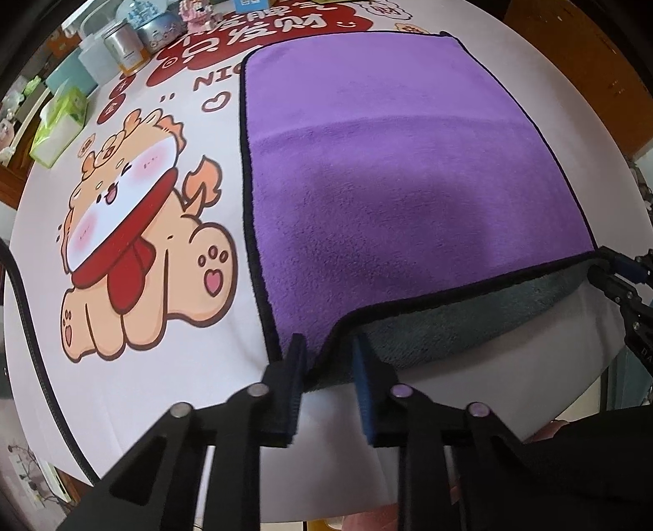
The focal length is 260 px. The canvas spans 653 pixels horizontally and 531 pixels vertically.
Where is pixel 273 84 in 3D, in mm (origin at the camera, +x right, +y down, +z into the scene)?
(-48, -164, 186)

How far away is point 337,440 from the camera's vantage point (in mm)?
121

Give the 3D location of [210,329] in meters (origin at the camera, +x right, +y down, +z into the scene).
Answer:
(-0.069, 0.038, 0.139)

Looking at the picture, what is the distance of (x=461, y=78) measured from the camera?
0.190 m

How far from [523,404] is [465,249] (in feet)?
0.387

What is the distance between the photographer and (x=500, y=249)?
0.142m

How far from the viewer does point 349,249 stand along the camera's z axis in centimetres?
14.3

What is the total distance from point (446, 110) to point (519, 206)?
10.0cm

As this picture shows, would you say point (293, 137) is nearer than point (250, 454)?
No

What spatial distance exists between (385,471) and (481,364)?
0.088 m

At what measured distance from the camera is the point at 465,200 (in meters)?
0.151

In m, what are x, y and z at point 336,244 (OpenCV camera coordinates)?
(0.006, -0.012, 0.144)

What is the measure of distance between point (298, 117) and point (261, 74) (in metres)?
0.087

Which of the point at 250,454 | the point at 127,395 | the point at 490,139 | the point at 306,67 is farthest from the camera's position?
the point at 306,67

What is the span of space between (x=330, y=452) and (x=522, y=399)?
134 millimetres

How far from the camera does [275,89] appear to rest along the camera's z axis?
0.184m

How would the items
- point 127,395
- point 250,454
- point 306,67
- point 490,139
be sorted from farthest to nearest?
point 306,67
point 490,139
point 127,395
point 250,454

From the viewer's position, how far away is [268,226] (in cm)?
14.8

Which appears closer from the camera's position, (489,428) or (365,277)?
(489,428)

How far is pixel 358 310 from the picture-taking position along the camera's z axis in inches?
5.24

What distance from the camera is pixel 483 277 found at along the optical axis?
5.39 inches

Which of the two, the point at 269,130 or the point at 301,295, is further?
the point at 269,130

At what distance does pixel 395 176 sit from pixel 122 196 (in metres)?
0.225
